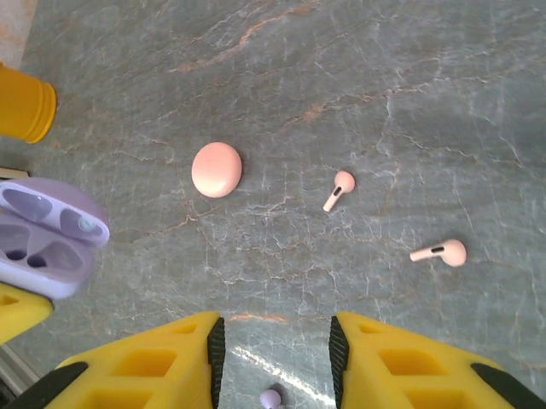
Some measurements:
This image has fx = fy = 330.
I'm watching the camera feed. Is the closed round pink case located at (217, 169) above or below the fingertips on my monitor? The closed round pink case located at (217, 169) appears above the fingertips in the picture.
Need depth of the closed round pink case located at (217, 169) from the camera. The depth is 28.8 cm.
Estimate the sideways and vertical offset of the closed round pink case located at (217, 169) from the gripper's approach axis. The gripper should go 5.2 cm to the left and 2.8 cm down.
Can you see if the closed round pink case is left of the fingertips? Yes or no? yes
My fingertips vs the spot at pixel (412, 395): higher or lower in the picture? In the picture, the fingertips appear higher than the spot at pixel (412, 395).
